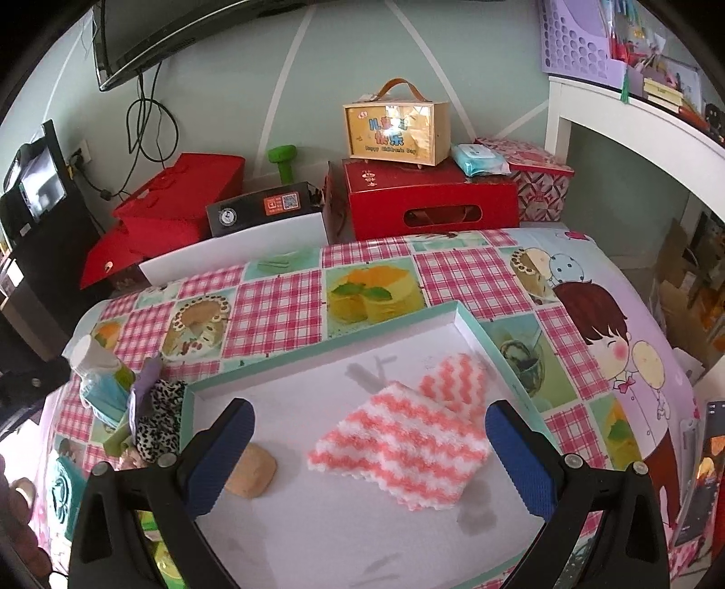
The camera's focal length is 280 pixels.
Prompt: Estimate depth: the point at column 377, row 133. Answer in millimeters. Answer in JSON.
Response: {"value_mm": 477}

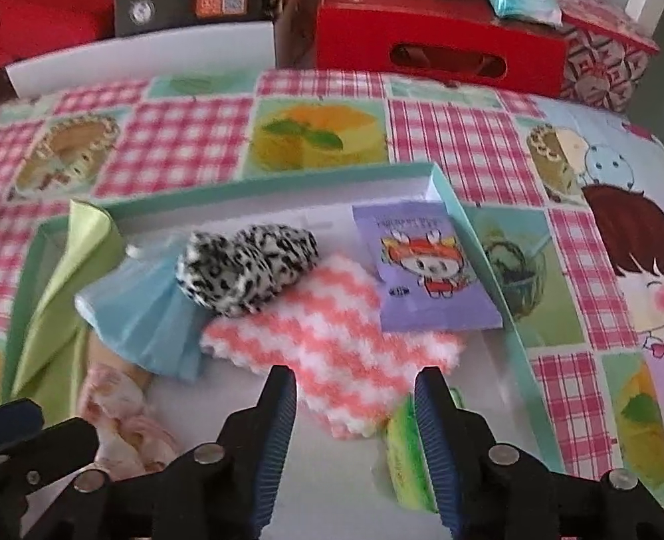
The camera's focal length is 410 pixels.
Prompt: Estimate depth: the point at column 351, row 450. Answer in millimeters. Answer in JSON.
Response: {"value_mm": 192}

